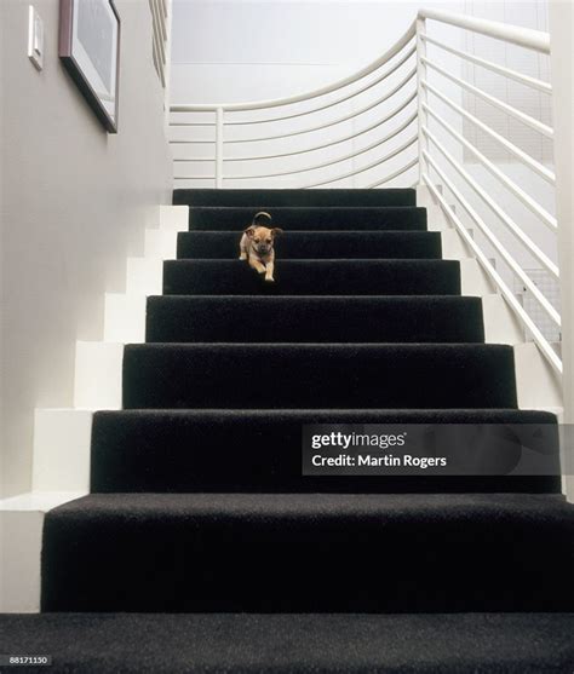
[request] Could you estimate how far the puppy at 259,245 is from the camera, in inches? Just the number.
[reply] 129.9
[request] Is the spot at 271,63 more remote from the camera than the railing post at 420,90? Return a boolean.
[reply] True
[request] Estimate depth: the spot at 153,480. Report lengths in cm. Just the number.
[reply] 255.4
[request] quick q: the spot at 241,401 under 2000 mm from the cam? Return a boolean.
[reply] False
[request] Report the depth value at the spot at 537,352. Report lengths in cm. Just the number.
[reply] 277.7
